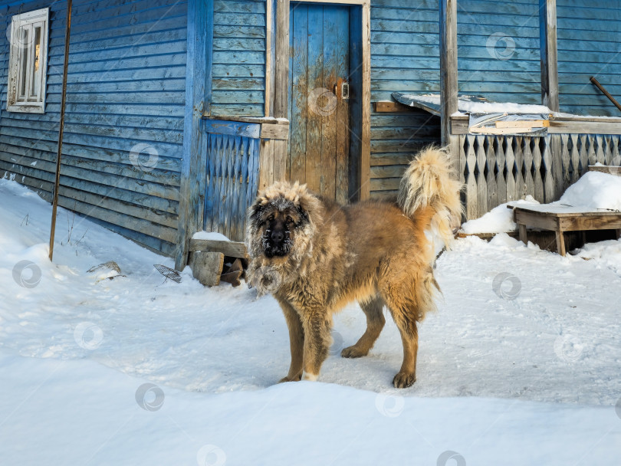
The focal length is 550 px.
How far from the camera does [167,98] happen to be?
7836mm

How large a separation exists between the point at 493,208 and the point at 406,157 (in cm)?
165

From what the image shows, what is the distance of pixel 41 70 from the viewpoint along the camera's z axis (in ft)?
37.2

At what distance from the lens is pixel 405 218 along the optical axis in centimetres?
401

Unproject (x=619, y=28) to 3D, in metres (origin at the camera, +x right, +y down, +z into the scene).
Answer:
(5.41, -3.57, 9.60)

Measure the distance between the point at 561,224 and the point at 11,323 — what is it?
18.9 feet

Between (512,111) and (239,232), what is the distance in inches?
154

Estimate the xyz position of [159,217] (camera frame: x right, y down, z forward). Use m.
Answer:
(-2.20, -0.23, 7.96)

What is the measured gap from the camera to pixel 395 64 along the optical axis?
8.27 metres

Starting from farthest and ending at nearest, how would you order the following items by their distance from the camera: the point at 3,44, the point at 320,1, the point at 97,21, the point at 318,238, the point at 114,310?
1. the point at 3,44
2. the point at 97,21
3. the point at 320,1
4. the point at 114,310
5. the point at 318,238

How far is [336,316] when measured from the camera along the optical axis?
531 centimetres

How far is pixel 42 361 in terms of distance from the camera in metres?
3.56

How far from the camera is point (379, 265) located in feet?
12.7

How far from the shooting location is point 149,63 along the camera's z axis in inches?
325

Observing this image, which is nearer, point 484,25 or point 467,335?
point 467,335

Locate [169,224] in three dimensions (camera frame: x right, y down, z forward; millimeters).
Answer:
(-1998, -125, 7754)

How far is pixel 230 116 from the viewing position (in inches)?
258

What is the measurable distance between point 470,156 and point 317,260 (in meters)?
4.19

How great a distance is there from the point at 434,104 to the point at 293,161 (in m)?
2.15

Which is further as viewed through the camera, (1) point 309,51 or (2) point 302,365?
(1) point 309,51

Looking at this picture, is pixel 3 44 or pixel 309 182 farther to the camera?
pixel 3 44

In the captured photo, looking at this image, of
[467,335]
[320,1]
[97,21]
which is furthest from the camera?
[97,21]

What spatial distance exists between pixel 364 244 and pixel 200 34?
4649 mm
